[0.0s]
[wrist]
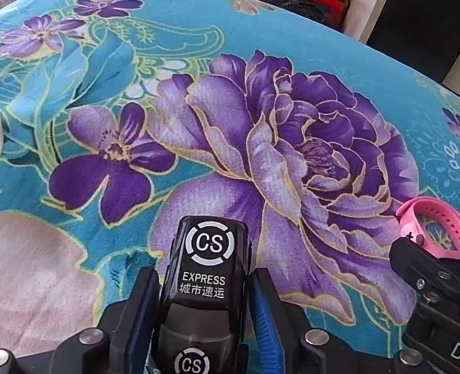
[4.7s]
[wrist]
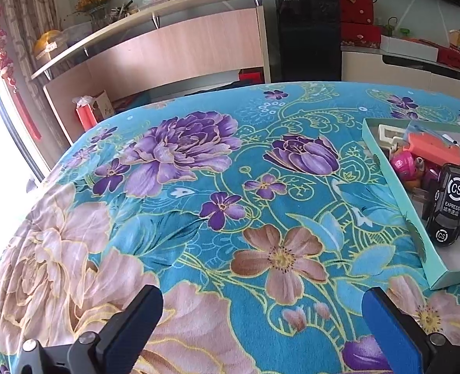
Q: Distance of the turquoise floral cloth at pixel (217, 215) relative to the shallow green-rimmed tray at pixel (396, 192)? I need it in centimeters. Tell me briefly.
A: 17.7 cm
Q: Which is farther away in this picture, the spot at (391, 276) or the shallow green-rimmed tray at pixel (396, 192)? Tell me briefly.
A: The shallow green-rimmed tray at pixel (396, 192), it's more distant.
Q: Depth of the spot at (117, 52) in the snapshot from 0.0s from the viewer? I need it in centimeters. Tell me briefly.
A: The camera is 21.3 cm from the spot at (117, 52) in the snapshot from 0.0s.
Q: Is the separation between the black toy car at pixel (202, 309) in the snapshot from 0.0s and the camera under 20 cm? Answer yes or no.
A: Yes
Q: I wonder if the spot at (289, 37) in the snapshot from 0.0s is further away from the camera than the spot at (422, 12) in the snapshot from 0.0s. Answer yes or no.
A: No
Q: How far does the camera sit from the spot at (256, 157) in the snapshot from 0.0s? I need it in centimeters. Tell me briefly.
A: That's 18.1 cm.
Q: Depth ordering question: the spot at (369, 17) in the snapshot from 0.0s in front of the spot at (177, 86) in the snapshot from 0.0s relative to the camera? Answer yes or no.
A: No
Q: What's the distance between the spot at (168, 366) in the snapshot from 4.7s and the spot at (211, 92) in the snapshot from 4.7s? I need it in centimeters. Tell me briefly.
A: Estimated: 49.1 cm.
